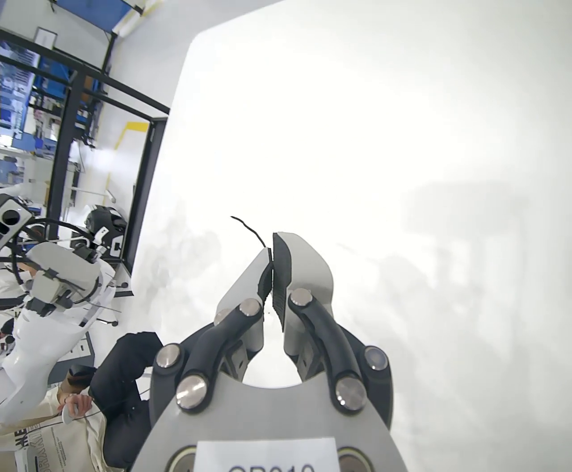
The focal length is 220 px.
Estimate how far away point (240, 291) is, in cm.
9.2
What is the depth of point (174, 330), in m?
0.38
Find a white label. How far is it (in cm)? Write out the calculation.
Pixel: (292, 454)
Edges: (196, 454), (337, 454)
Span in pixels = 337 - 196 = 141 px
Physical span ≈ 3.2 cm
Distance = focal length · physical span / span in pixels = 220 · 3.2 / 141 = 5.0 cm
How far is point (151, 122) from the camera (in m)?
0.98
